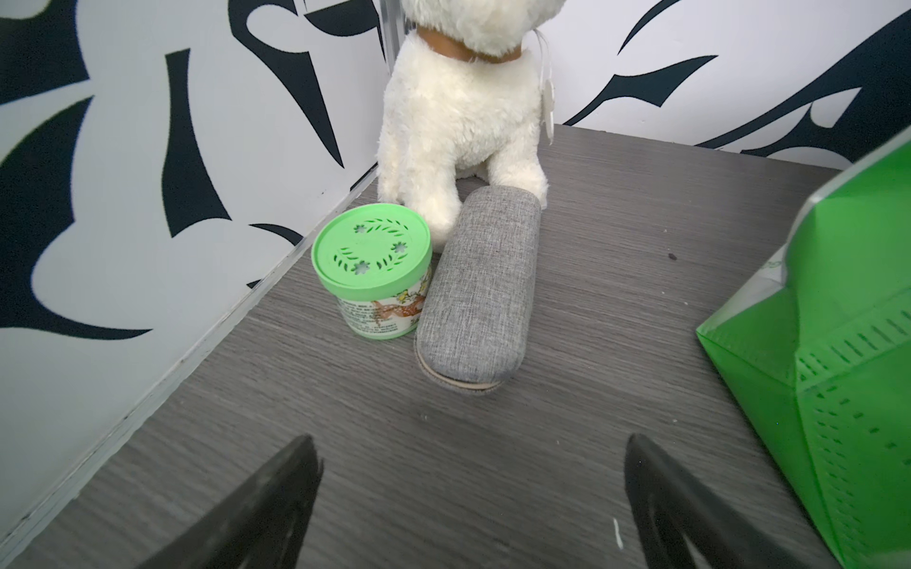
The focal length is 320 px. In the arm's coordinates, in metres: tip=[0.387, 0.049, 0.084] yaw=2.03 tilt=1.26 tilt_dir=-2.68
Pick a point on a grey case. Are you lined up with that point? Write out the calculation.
Grey case: pixel (478, 290)
Spot straight below the gripper: (463, 508)
Gap right in the image: about 0.007 m
Gap up in the image: about 0.082 m
Image right, in the arm's axes = (cos(yaw), sin(yaw)) = (cos(2.03), sin(2.03)) = (-0.443, 0.896)
Image up, in the arm's axes = (-sin(yaw), cos(yaw)) = (-0.896, -0.443)
Move = gap right * image right + gap up * image up = 0.007 * (-0.443, 0.896) + 0.082 * (-0.896, -0.443) = (-0.077, -0.030) m
Target = tip + move = (0.387, 0.049) + (-0.077, -0.030) = (0.310, 0.019) m
Length of the move = sqrt((-0.077)^2 + (-0.030)^2) = 0.083 m
Lined up (within 0.02 m)? 0.083 >= 0.02, so no
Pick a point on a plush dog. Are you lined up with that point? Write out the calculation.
Plush dog: pixel (462, 98)
Spot straight below the gripper: (463, 508)
Gap right in the image: about -0.002 m
Gap up in the image: about 0.182 m
Image right, in the arm's axes = (cos(yaw), sin(yaw)) = (cos(2.03), sin(2.03)) = (-0.443, 0.896)
Image up, in the arm's axes = (-sin(yaw), cos(yaw)) = (-0.896, -0.443)
Move = gap right * image right + gap up * image up = -0.002 * (-0.443, 0.896) + 0.182 * (-0.896, -0.443) = (-0.162, -0.082) m
Target = tip + move = (0.387, 0.049) + (-0.162, -0.082) = (0.225, -0.033) m
Length of the move = sqrt((-0.162)^2 + (-0.082)^2) = 0.182 m
Lined up (within 0.02 m)? 0.182 >= 0.02, so no
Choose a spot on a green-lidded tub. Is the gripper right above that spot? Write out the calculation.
Green-lidded tub: pixel (373, 250)
Spot straight below the gripper: (463, 508)
Gap right in the image: about -0.050 m
Gap up in the image: about 0.100 m
Image right, in the arm's axes = (cos(yaw), sin(yaw)) = (cos(2.03), sin(2.03)) = (-0.443, 0.896)
Image up, in the arm's axes = (-sin(yaw), cos(yaw)) = (-0.896, -0.443)
Move = gap right * image right + gap up * image up = -0.050 * (-0.443, 0.896) + 0.100 * (-0.896, -0.443) = (-0.067, -0.089) m
Target = tip + move = (0.387, 0.049) + (-0.067, -0.089) = (0.320, -0.040) m
Length of the move = sqrt((-0.067)^2 + (-0.089)^2) = 0.111 m
Lined up (within 0.02 m)? 0.111 >= 0.02, so no
